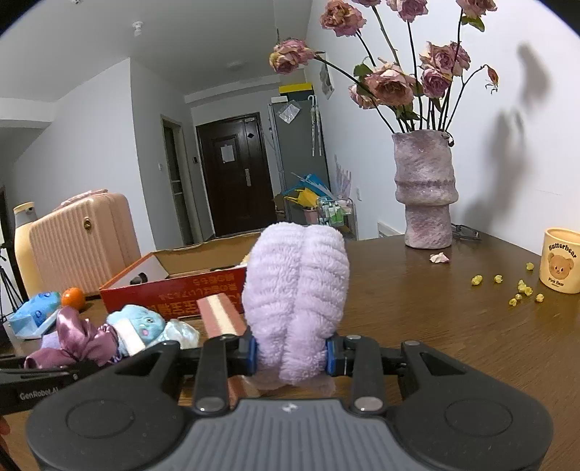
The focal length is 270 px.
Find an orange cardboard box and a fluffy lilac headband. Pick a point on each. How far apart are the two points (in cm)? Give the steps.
Orange cardboard box: at (206, 260), depth ~ 58.8 cm
Fluffy lilac headband: at (297, 278), depth ~ 12.0 cm
Offset across the image ~ 19.2 cm
Depth offset = 58.8 - 12.0 = 46.8 cm
Distance = sqrt(offset across the image**2 + depth offset**2) = sqrt(19.2**2 + 46.8**2) = 50.6 cm
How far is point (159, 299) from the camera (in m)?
0.368
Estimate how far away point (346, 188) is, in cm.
223.1
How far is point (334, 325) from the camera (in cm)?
11.3
